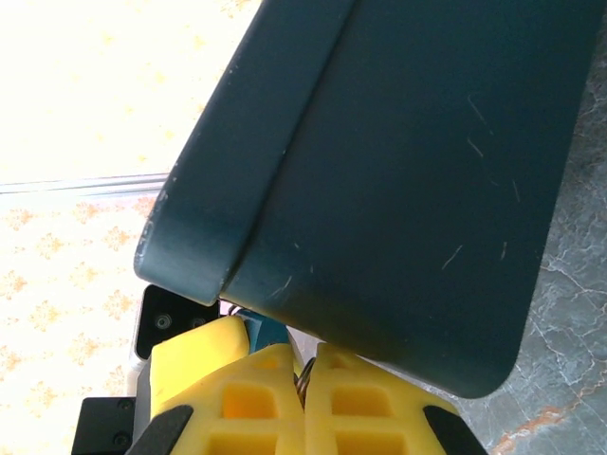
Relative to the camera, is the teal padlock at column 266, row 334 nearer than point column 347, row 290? nope
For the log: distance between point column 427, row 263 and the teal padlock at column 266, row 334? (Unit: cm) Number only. 6.0
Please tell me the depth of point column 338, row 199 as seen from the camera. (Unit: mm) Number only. 76
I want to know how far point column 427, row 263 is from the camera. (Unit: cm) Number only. 7.8
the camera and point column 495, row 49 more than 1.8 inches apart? yep
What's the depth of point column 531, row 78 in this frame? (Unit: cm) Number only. 9.0
